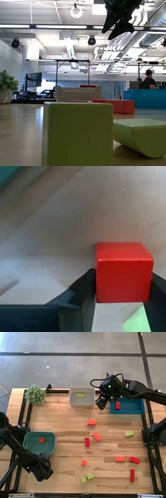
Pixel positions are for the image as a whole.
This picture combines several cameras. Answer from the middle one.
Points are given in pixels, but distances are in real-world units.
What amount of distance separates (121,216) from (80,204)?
0.027 m

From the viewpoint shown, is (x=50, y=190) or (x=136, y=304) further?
(x=136, y=304)

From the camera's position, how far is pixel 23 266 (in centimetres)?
11.5

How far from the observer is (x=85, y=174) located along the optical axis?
8.9 centimetres

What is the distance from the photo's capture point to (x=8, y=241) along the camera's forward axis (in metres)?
0.108

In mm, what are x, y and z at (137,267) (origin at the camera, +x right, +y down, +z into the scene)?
(29, 10, 76)

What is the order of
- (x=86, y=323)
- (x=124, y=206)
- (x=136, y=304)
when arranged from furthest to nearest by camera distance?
(x=136, y=304)
(x=124, y=206)
(x=86, y=323)

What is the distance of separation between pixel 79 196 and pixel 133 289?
0.064 meters

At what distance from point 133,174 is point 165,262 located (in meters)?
0.067

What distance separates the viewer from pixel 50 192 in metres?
0.094

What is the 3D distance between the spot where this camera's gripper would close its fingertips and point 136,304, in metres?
0.036

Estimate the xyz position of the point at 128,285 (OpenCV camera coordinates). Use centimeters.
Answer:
(2.5, 2.0, 8.0)

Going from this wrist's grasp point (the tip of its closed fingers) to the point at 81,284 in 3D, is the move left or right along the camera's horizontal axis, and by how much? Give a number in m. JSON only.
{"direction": "left", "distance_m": 0.027}

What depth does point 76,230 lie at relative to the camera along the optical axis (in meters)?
0.102

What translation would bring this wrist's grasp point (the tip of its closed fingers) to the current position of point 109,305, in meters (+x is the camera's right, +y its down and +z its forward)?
(-0.004, 0.028, 0.016)

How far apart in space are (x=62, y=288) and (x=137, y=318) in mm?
70

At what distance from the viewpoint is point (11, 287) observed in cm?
12.2

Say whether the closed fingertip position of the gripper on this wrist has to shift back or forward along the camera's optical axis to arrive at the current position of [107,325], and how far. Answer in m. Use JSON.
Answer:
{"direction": "forward", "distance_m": 0.024}

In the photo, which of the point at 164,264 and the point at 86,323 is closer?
the point at 86,323

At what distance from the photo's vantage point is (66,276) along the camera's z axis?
116 millimetres

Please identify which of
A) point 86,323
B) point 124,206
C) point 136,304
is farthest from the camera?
point 136,304

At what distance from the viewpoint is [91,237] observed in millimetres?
102

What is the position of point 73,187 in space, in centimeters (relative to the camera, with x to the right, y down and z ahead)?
(-0.5, -3.7, 9.2)

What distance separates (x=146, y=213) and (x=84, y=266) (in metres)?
0.057

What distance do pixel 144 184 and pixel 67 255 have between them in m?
0.069

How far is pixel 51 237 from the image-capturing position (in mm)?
105
